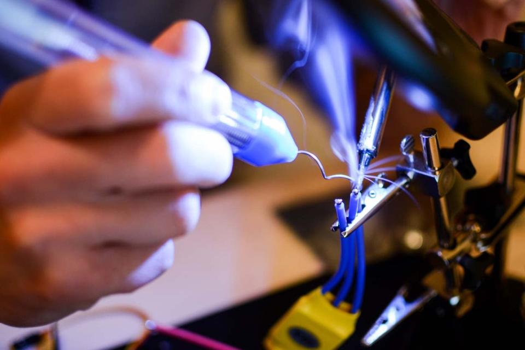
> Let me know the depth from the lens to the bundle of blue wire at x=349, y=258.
10.9 inches.
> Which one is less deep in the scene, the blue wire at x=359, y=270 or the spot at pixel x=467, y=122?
The spot at pixel x=467, y=122.
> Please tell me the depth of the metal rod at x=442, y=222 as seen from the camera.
10.8 inches.
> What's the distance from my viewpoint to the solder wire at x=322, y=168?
10.3 inches.
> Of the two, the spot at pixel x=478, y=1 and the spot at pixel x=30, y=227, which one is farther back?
The spot at pixel x=478, y=1.
